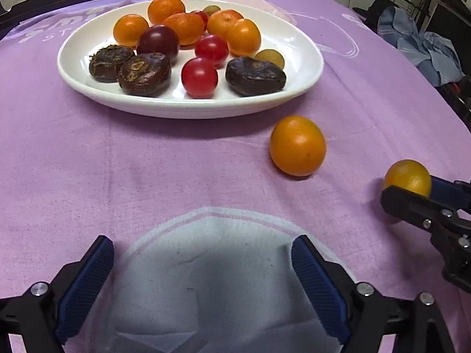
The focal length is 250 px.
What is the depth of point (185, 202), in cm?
14.0
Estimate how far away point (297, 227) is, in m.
0.133
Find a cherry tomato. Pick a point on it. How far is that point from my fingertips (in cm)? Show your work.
Where the fingertips would meet: at (201, 237), depth ~ 13.1 cm
Cherry tomato: at (200, 77), depth ~ 16.5 cm
Forward = object depth - fingertip depth = 16.5 - 13.1 = 3.4 cm
Right of the fingertips ~ -0.1 cm
Down from the fingertips ~ -10.3 cm
Straight-line distance = sqrt(forward**2 + right**2 + down**2) = sqrt(3.4**2 + (-0.1)**2 + (-10.3)**2) = 10.8 cm
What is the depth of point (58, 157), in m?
0.152
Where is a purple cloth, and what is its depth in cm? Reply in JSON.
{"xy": [9, 171], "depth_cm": 14.2}
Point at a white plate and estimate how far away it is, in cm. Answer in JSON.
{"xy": [304, 61], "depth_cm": 21.0}
